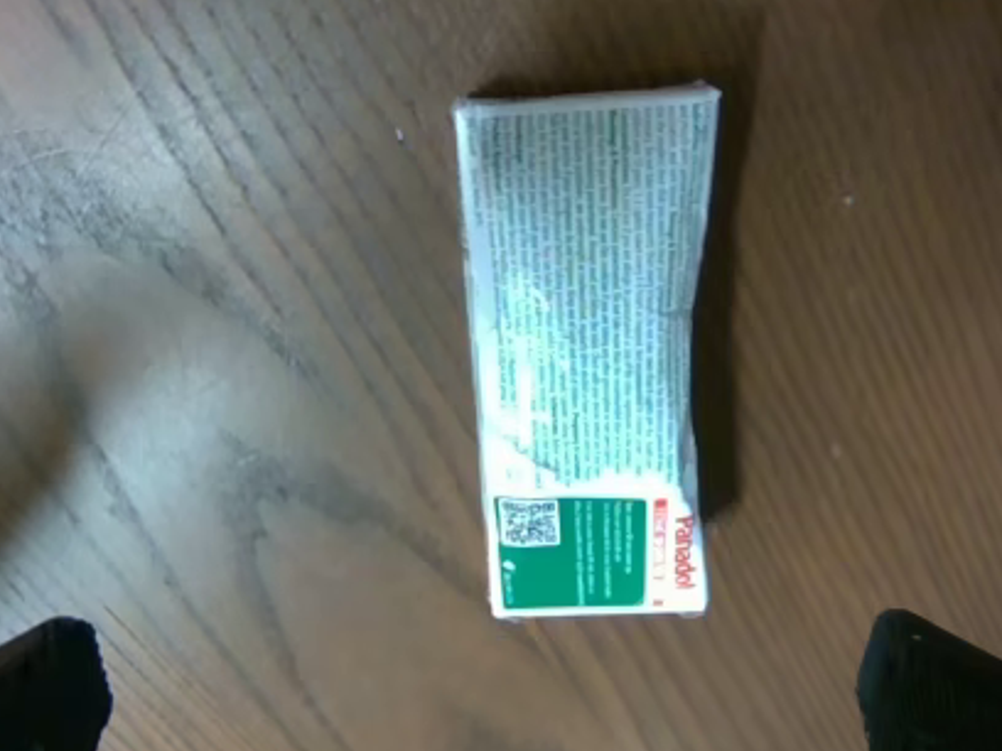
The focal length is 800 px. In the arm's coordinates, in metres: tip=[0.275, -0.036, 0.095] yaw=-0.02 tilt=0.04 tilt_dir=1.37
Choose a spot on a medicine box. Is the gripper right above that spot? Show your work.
Medicine box: pixel (593, 354)
Where the gripper would land: (456, 336)
Gap right in the image ~ 0.027 m
Gap up in the image ~ 0.009 m (measured in the arm's xy plane; from this camera angle, the point appears below the landing spot)
Image right, in the arm's axes = (cos(yaw), sin(yaw)) = (cos(-0.02), sin(-0.02)) = (1.000, -0.020)
Image up, in the arm's axes = (-sin(yaw), cos(yaw)) = (0.020, 1.000)
Move = gap right * image right + gap up * image up = 0.027 * (1.000, -0.020) + 0.009 * (0.020, 1.000) = (0.027, 0.008) m
New position = tip + move = (0.275, -0.036) + (0.027, 0.008) = (0.302, -0.028) m
Length of the move = sqrt(0.027**2 + 0.008**2) = 0.028 m
Lined up (within 0.02 m)? 0.028 >= 0.02, so no
